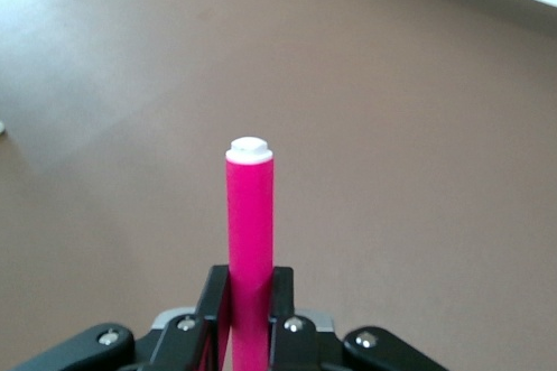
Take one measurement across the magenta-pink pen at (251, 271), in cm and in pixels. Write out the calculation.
Actual span ≈ 1.4 cm
Endpoints: (229, 271), (272, 271)
Apparent span = 272 - 229 = 43 px
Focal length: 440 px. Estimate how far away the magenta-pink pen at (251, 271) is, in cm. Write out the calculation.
Distance = focal length * actual span / apparent span = 440 * 1.4 / 43 = 14.3 cm
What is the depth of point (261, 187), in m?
0.131
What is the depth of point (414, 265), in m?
0.340
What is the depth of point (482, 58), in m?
0.476
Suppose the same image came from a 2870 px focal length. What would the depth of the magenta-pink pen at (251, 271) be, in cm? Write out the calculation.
Distance = focal length * actual span / apparent span = 2870 * 1.4 / 43 = 93.4 cm
